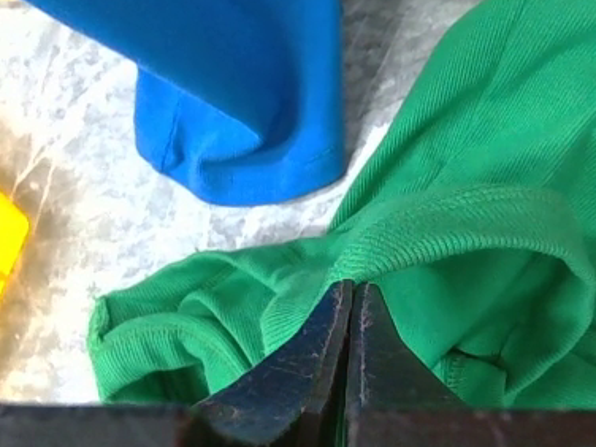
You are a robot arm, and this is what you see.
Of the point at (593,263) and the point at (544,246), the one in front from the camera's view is the point at (544,246).
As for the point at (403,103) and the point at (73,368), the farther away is the point at (73,368).
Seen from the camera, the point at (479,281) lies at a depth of 214 mm.
